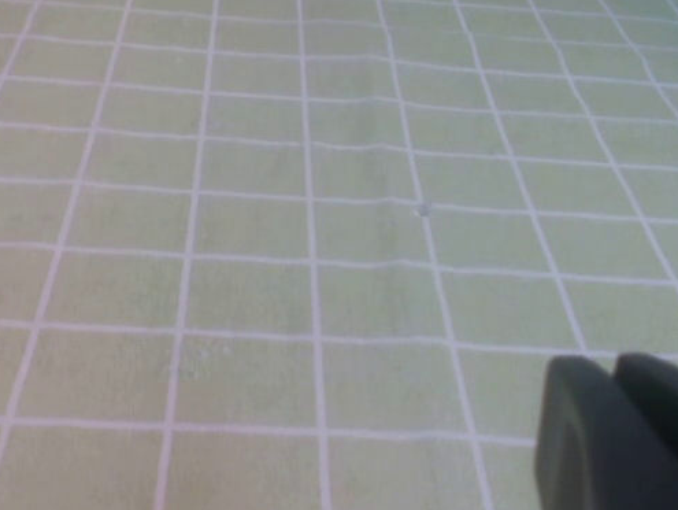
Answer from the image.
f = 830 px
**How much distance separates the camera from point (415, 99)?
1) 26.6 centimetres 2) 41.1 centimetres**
2)

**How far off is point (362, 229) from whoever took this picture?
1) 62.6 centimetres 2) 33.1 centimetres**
2)

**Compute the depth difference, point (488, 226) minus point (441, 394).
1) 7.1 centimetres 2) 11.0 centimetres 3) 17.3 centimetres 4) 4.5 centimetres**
1)

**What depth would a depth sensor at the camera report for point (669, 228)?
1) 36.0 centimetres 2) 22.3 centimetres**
1)

